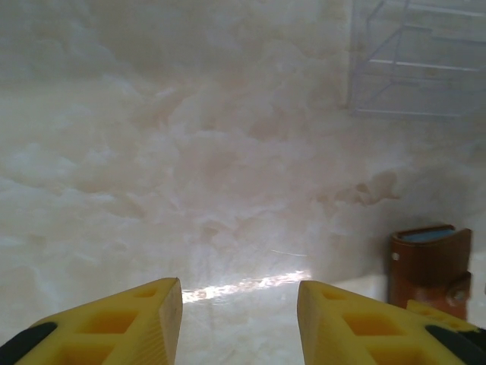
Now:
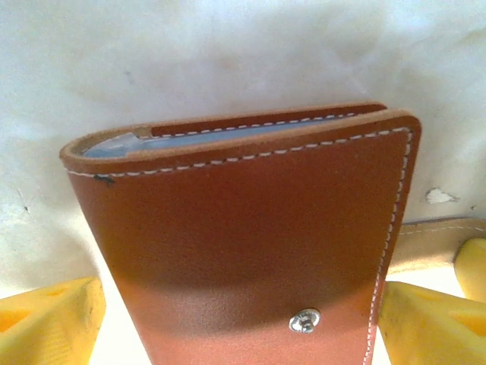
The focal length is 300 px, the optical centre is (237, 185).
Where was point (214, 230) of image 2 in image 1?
[431, 258]
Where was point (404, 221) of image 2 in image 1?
[460, 267]
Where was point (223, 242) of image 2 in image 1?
[432, 262]
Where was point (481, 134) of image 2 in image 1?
[476, 238]
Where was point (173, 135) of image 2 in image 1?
[408, 236]
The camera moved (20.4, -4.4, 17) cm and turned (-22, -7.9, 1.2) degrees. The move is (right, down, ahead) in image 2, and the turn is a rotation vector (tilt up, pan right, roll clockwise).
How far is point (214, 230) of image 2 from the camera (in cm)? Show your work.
Same point in image 1: (431, 258)
Lens distortion: small
With the camera's turn undone = (431, 258) rotated by (22, 7.9, -1.2) degrees = (492, 138)
Parallax in x = 492 - 214 = 278 px
Pixels from centre = 492 - 237 = 255 px
Depth = (focal length * move right - pixels from centre * move ahead) / parallax = (300 * 20.4 - 255 * 17) / 278 = (6120 - 4335) / 278 = 1785 / 278 = 6.4 cm
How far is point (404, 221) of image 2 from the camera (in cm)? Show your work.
Same point in image 1: (460, 267)
Lens distortion: small
With the camera's turn undone = (460, 267) rotated by (22, 7.9, -1.2) degrees = (525, 147)
Parallax in x = 525 - 404 = 121 px
Pixels from centre = 525 - 237 = 288 px
Depth = (focal length * move right - pixels from centre * move ahead) / parallax = (300 * 20.4 - 288 * 17) / 121 = (6120 - 4896) / 121 = 1224 / 121 = 10.1 cm
